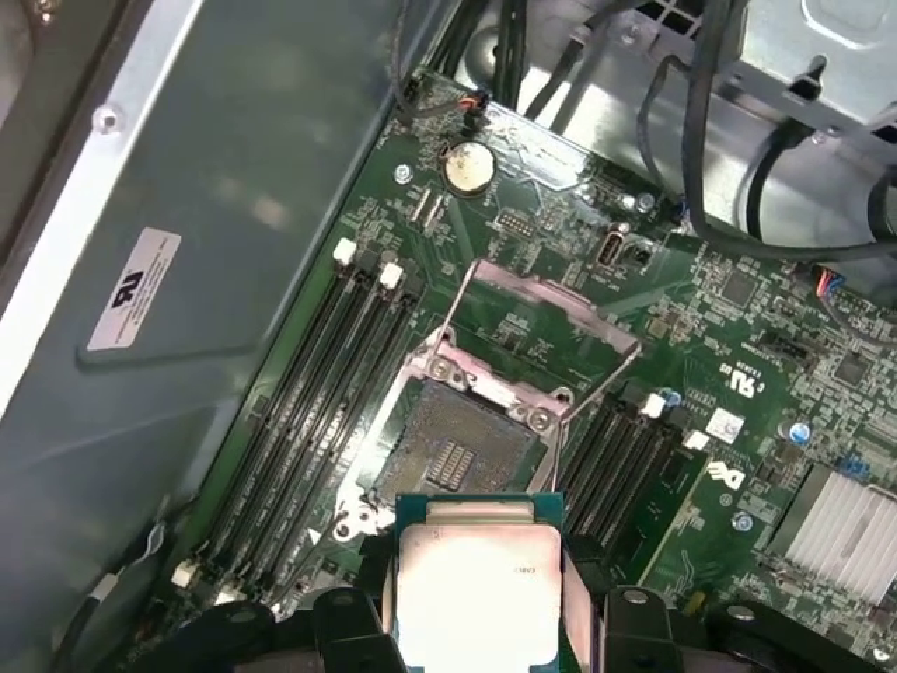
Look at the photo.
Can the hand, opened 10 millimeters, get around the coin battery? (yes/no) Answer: no
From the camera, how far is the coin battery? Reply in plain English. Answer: I'd estimate 226 millimeters.
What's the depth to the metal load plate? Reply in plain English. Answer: 232 millimeters from the camera.
